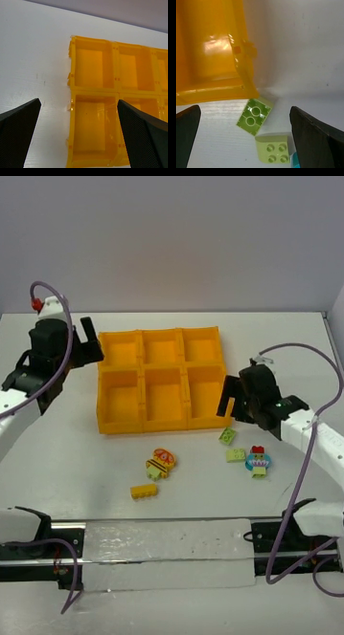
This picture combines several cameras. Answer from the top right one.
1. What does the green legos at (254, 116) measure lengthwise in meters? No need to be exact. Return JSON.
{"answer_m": 0.05}
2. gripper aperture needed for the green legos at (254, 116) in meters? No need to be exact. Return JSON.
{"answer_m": 0.03}
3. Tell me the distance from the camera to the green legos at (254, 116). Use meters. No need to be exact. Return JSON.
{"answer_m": 0.22}
